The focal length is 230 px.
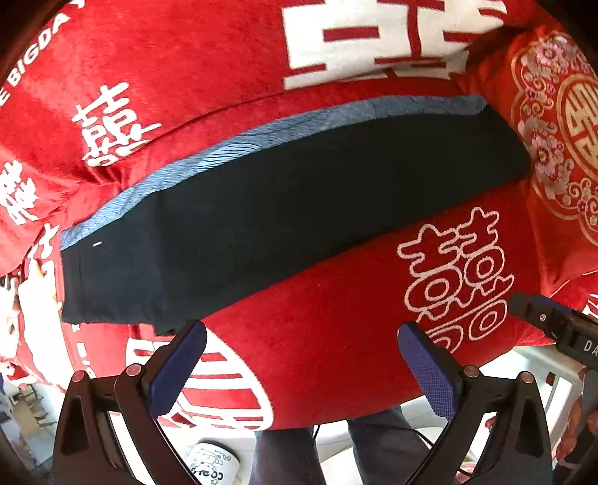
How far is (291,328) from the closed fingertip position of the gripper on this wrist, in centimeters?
12.3

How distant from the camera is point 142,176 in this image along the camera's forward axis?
301 mm

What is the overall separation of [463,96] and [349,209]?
0.282m

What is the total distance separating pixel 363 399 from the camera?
0.808 ft

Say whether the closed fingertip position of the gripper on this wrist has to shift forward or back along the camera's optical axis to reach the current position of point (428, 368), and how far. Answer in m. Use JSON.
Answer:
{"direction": "back", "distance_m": 0.056}

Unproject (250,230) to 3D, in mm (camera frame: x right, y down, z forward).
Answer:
(-53, -26, 241)

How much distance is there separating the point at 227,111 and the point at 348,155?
0.636 ft

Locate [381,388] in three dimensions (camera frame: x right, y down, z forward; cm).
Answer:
(10.2, 16.8, 24.1)

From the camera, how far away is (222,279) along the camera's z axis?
0.239 meters

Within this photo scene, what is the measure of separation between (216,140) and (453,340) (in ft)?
1.345

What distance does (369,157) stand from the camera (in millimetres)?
231

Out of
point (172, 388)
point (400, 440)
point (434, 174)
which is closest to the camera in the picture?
point (172, 388)

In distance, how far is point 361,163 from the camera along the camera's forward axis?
23.2 centimetres

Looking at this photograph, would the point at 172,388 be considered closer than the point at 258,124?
Yes

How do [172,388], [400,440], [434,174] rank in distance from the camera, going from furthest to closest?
[400,440], [434,174], [172,388]

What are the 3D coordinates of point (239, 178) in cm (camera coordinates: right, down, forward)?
(-7.0, -8.8, 24.7)

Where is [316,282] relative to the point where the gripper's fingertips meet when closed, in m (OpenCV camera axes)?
(0.018, -0.006, 0.112)

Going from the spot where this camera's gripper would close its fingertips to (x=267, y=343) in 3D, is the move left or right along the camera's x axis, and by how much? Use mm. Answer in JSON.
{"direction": "left", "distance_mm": 37}

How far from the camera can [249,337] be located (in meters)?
0.248

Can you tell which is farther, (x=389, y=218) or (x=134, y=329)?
(x=134, y=329)

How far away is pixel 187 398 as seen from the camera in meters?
0.266

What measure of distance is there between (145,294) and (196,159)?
0.612 ft

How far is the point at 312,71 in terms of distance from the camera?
0.225 metres

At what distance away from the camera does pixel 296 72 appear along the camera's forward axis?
0.224 m

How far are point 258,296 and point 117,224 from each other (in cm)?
26.1

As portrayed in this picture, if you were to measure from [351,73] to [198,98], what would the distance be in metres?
0.204

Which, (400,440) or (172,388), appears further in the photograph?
(400,440)
